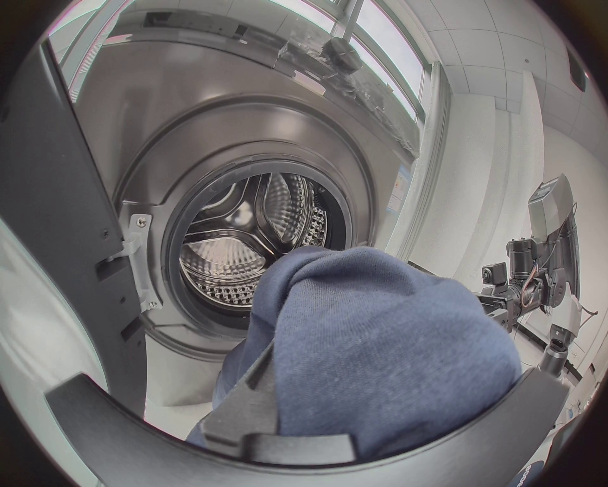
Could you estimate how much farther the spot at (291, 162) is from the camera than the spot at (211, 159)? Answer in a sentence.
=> The front-to-back separation from the spot at (211, 159) back to the spot at (291, 162) is 0.045 m.
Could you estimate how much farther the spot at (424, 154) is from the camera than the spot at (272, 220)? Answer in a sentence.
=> The front-to-back separation from the spot at (272, 220) back to the spot at (424, 154) is 0.876 m.
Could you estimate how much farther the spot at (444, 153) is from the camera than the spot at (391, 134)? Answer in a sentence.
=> The front-to-back separation from the spot at (391, 134) back to the spot at (444, 153) is 1.376 m.
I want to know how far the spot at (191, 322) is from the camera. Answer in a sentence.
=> The estimated depth of the spot at (191, 322) from the camera is 0.204 m.
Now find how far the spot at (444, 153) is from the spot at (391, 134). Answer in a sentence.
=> Between the spot at (391, 134) and the spot at (444, 153), the distance is 2.436 m.
